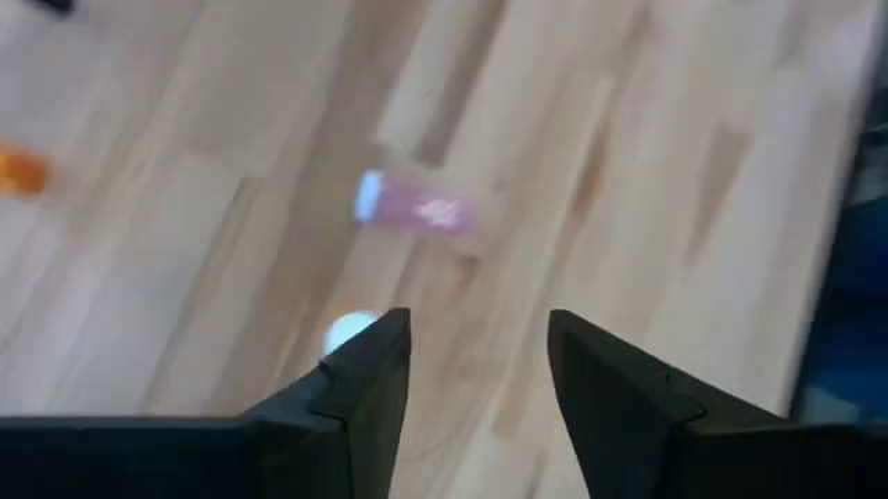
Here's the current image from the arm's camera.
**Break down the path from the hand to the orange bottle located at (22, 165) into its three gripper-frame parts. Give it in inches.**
Left by 8.1 in, then up by 0.9 in, then forward by 4.3 in

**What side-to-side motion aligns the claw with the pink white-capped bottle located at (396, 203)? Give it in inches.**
Left by 1.6 in

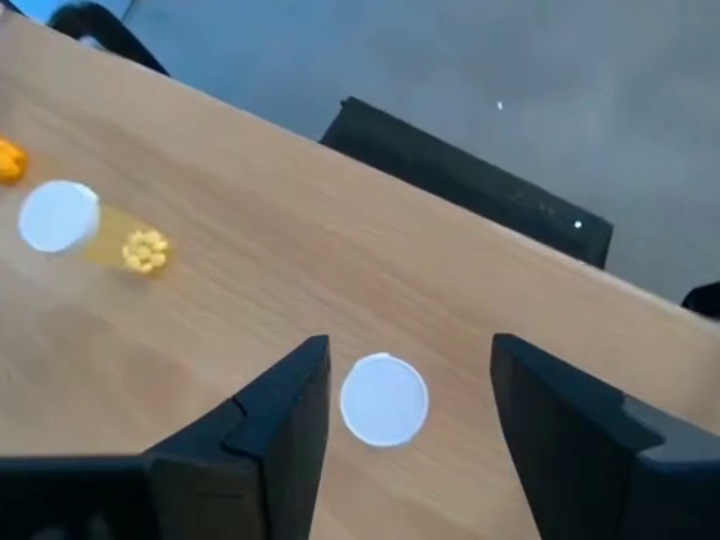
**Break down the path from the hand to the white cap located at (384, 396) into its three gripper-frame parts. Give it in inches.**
Left by 0.3 in, then down by 1.1 in, then forward by 1.0 in

